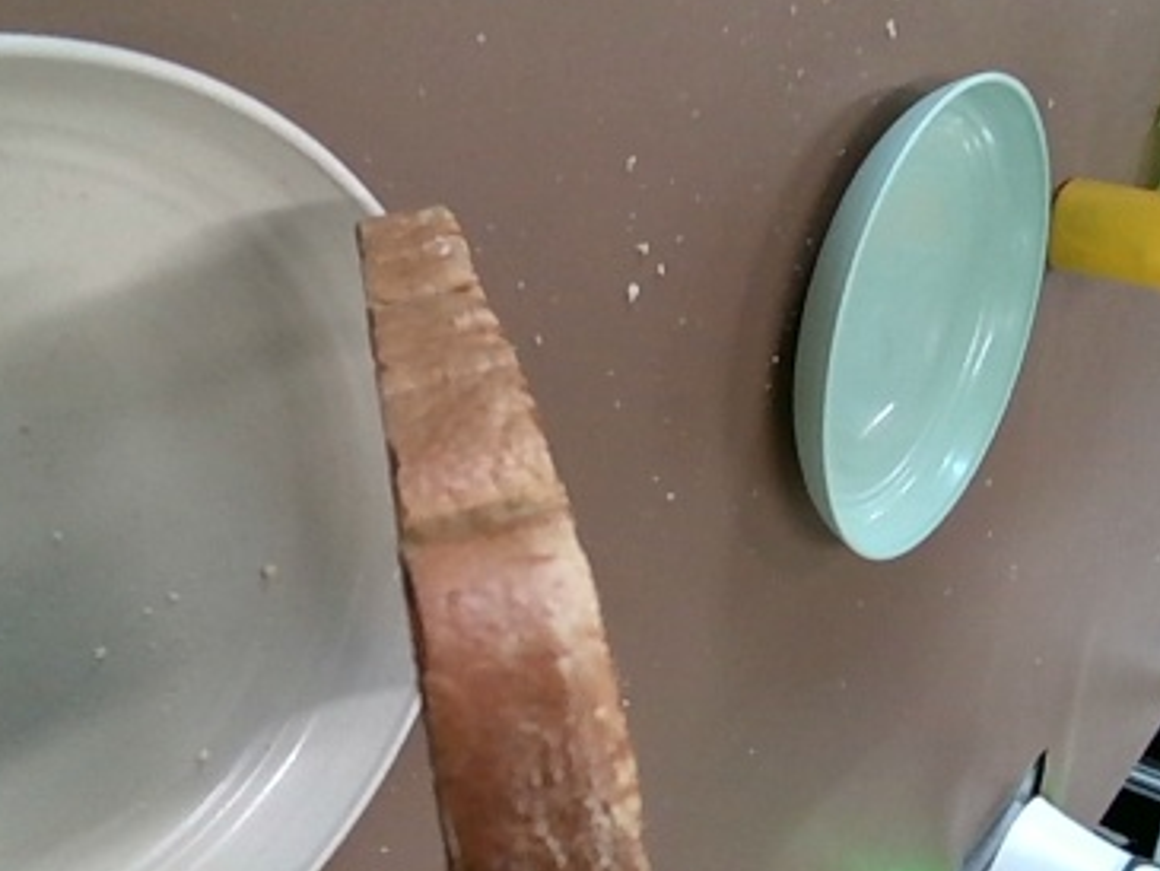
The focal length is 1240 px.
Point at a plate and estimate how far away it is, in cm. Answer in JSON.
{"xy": [20, 659], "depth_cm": 23.8}
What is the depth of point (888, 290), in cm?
50.1
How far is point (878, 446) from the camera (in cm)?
53.6
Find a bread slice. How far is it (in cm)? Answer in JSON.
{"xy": [529, 745], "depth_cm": 10.6}
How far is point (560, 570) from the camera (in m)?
0.11
